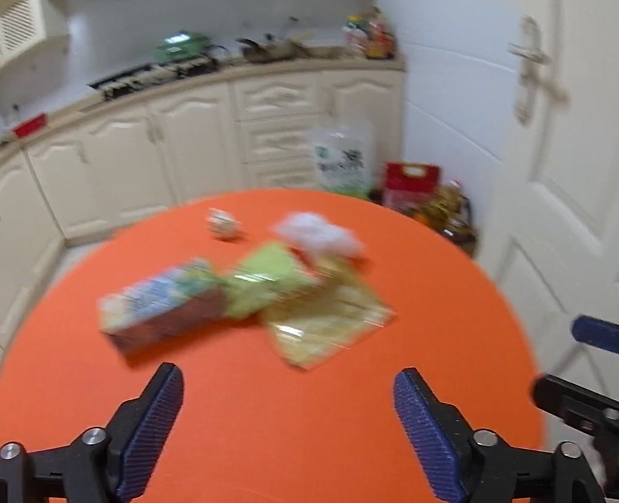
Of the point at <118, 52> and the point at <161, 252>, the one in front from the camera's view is the point at <161, 252>.
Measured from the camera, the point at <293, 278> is 30.0 cm away.
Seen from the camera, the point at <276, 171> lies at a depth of 164.0 cm.
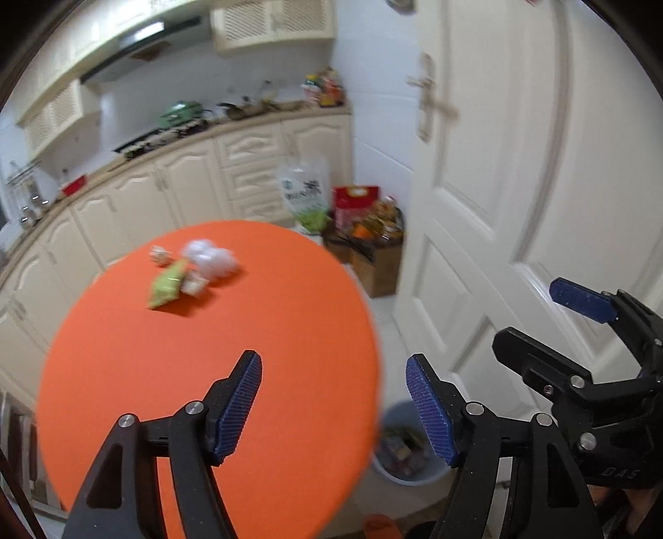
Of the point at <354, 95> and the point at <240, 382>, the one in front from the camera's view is the point at <240, 382>.
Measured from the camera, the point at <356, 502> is 61.4 cm away.
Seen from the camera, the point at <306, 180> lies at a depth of 141.8 cm.
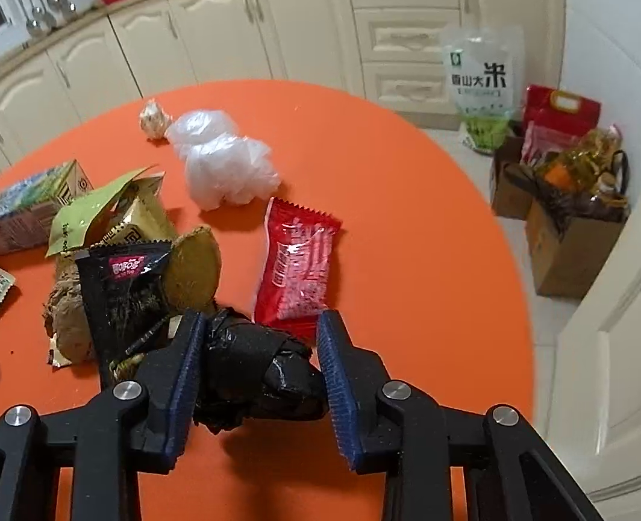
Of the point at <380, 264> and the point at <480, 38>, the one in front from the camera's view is the point at <380, 264>.
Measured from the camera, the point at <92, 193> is 18.1 cm away.
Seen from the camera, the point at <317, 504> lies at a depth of 10.5 cm.
